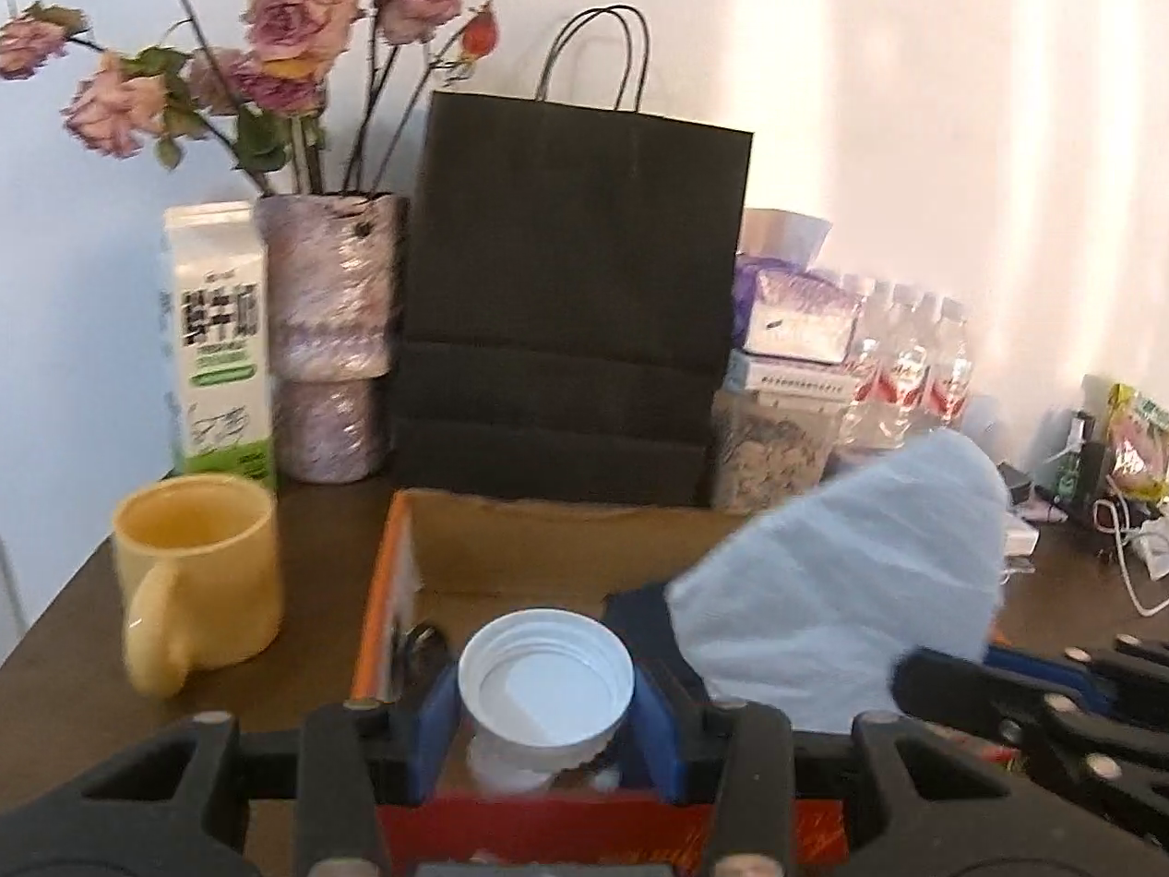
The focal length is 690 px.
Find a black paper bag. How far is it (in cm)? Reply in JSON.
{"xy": [573, 296], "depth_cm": 51.9}
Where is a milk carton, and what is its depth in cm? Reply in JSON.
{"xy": [220, 342], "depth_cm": 45.6}
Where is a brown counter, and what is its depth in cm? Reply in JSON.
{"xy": [47, 656], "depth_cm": 32.0}
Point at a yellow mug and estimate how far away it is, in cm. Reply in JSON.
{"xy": [199, 578], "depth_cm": 31.4}
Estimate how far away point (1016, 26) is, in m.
0.501
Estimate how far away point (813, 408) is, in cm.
53.9
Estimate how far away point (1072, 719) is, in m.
0.113
